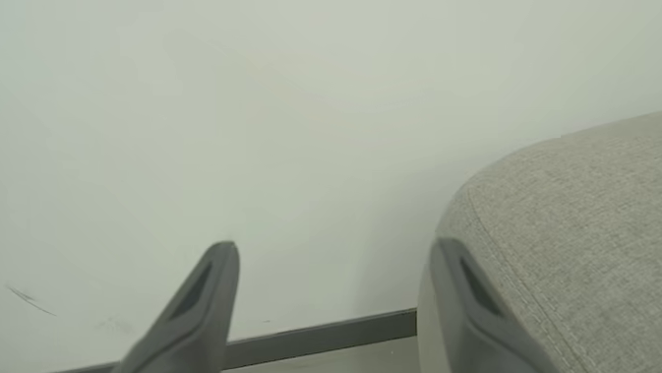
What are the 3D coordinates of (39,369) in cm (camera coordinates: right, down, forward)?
(-43.1, 26.7, 66.8)

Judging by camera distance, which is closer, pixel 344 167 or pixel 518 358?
pixel 518 358

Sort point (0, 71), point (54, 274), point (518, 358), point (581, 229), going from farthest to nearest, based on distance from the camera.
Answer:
point (54, 274)
point (0, 71)
point (581, 229)
point (518, 358)

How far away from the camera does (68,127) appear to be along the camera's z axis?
53.2 centimetres

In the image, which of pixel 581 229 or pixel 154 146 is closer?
pixel 581 229

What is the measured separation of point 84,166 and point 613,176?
511mm

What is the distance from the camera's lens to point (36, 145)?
0.536 metres

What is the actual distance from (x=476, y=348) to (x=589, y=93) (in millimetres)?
545

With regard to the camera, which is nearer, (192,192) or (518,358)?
(518,358)

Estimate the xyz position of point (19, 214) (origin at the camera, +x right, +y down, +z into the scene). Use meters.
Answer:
(-0.369, 0.031, 0.566)

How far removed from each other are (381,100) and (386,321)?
315 millimetres

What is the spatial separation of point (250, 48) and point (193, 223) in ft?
0.699

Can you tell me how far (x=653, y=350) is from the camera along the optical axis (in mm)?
181

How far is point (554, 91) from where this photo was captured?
54.9 cm

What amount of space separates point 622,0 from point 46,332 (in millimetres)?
782

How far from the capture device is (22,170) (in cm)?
54.6

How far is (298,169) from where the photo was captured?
0.571m

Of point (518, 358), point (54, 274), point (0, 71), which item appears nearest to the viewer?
point (518, 358)

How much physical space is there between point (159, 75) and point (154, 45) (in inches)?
1.10

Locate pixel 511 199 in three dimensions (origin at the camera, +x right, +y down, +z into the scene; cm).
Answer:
(10.9, 0.9, 30.5)

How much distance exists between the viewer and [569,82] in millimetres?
546

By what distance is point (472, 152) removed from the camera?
576 mm

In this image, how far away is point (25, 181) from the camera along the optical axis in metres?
0.552
